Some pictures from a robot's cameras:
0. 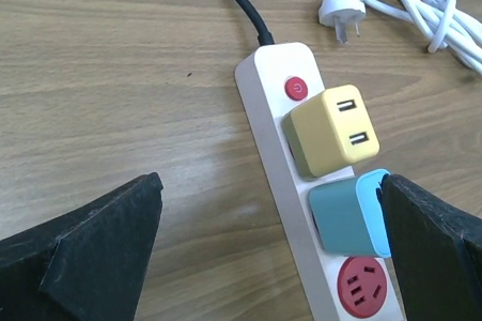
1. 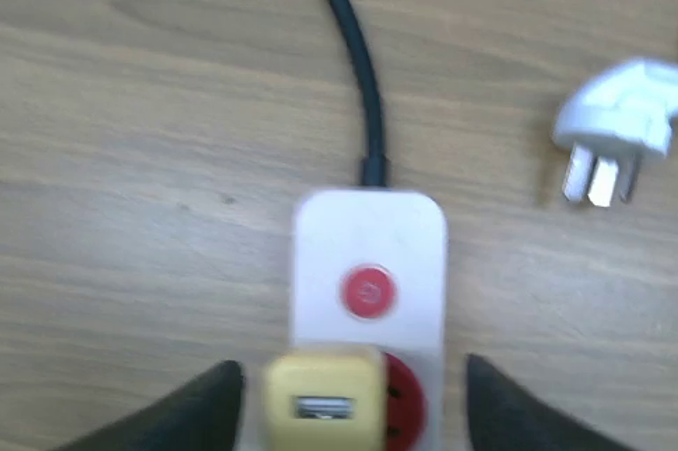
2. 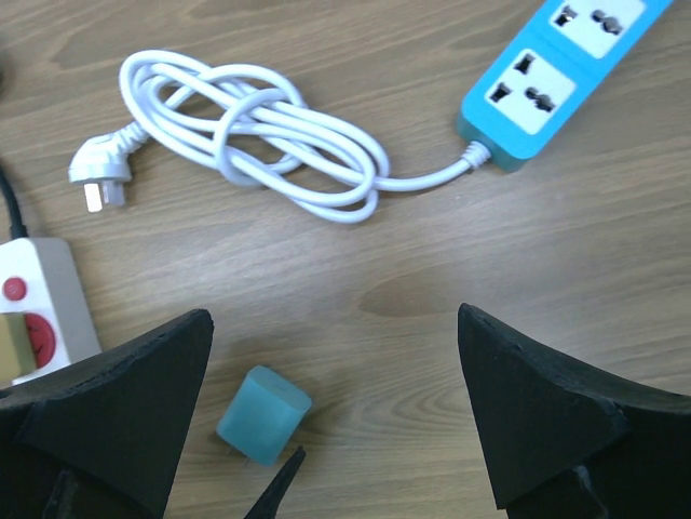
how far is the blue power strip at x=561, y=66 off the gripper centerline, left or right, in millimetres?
Right 116 millimeters.
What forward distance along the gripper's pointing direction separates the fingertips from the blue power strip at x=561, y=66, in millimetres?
~134 millimeters.
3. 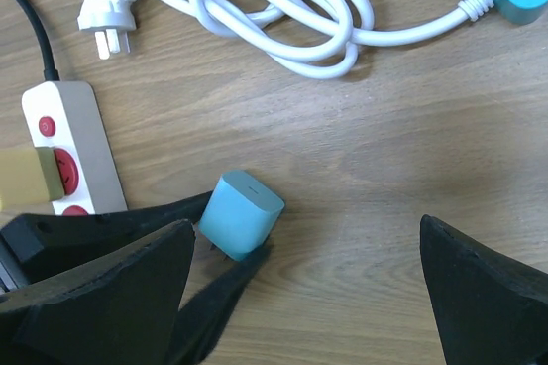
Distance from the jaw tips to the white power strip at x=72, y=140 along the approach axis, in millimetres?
~122 millimeters.
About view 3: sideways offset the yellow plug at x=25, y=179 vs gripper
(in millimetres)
Left 196 millimeters.
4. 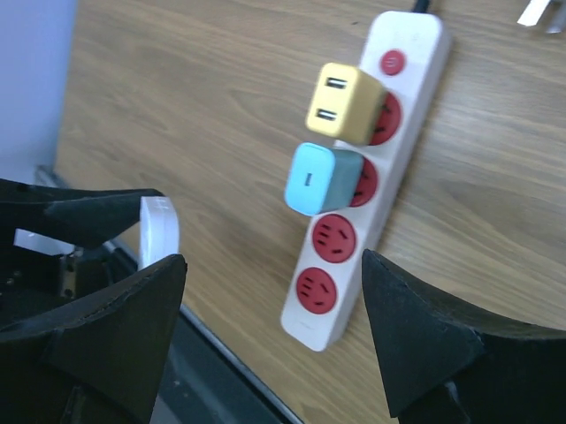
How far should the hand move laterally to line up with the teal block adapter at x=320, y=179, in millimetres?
Right 27 millimeters.
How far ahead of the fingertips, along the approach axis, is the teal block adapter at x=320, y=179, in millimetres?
~68 millimeters.
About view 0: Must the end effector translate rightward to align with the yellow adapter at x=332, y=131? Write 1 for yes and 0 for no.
1
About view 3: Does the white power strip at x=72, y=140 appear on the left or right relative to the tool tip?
Left.
